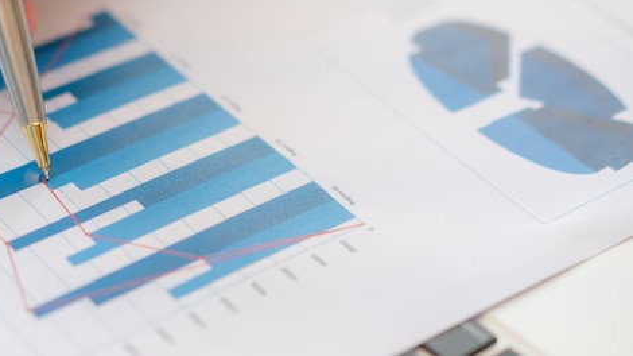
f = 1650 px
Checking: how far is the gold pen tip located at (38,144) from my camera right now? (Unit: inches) about 12.4 inches
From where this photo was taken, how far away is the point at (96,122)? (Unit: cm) about 32.7 centimeters
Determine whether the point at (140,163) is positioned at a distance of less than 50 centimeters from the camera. yes
